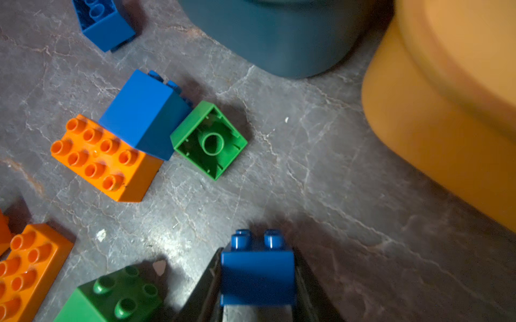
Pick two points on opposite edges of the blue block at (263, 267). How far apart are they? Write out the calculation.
Real size ~ 3.1 cm
Edges: (222, 267), (294, 267)
Apparent size = 294 - 222 = 72 px
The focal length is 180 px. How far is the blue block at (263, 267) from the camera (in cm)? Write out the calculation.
Depth = focal length * real size / apparent size = 180 * 3.1 / 72 = 7.8 cm
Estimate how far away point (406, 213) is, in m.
0.103
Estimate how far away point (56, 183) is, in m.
0.139
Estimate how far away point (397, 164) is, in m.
0.110
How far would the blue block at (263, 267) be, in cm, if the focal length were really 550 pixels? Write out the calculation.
Depth = focal length * real size / apparent size = 550 * 3.1 / 72 = 23.7 cm
